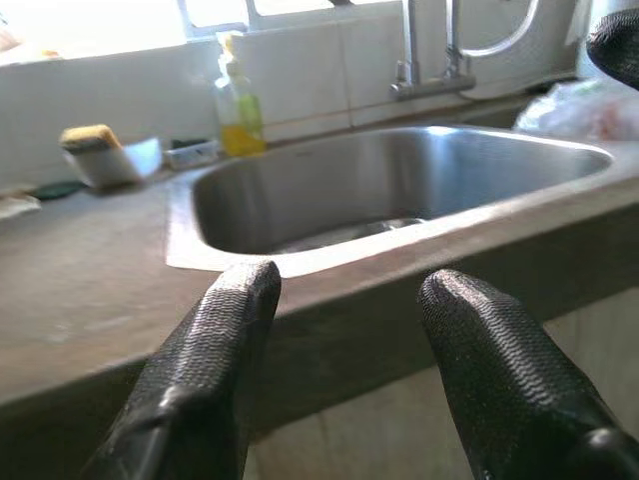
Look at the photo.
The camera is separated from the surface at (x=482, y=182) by 61.9 centimetres.
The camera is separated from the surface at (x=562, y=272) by 27.5 centimetres.
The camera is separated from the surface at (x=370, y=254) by 26.3 centimetres.
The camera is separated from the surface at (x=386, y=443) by 31.2 centimetres.
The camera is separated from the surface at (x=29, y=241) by 42.0 centimetres.
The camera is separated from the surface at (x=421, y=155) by 70.7 centimetres.
